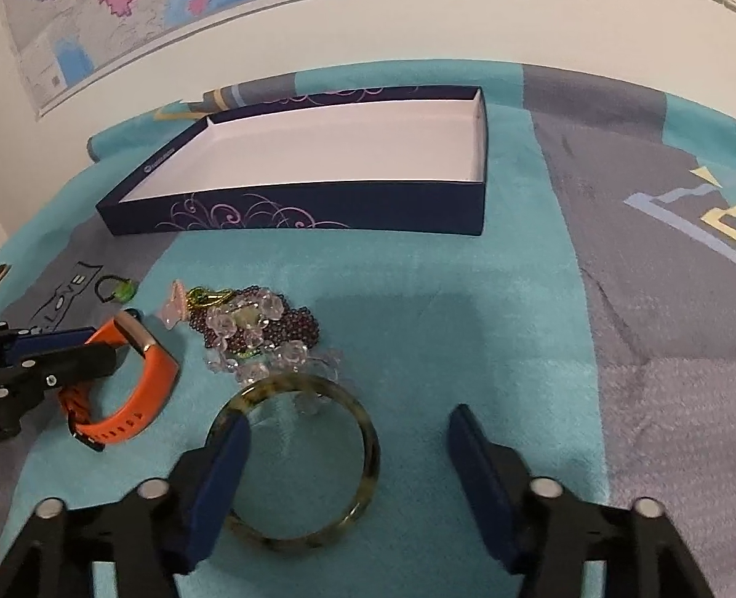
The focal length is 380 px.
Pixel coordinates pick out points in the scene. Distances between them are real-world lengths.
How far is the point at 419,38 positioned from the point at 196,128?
0.262m

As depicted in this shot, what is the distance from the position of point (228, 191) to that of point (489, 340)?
0.547ft

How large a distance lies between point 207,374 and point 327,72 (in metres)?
0.368

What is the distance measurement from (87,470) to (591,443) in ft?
0.676

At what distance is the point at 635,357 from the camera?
125mm

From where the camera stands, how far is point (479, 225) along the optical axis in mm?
187

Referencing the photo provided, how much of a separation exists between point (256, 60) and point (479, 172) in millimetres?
349

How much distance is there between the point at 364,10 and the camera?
324 millimetres

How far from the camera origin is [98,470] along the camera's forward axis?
12.2cm

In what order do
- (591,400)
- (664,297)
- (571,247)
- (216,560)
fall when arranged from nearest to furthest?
(216,560) < (591,400) < (664,297) < (571,247)

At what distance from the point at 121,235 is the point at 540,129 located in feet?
1.204

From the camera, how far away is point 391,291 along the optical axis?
0.172m

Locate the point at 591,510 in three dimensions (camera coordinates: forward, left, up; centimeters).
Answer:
(6.3, -5.1, -4.6)

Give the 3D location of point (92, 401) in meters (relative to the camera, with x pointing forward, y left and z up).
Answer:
(0.150, 0.141, -0.051)

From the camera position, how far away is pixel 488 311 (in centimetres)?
15.5

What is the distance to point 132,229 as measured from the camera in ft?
0.844

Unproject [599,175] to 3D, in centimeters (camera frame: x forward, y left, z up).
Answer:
(22.2, -16.5, 8.9)

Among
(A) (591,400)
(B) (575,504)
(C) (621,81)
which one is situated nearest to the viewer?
(B) (575,504)

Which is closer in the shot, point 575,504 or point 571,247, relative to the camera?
point 575,504

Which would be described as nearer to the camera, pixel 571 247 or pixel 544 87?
pixel 571 247

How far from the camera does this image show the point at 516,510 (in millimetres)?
66

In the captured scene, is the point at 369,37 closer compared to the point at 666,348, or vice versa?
the point at 666,348

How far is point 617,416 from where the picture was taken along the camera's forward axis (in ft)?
0.364
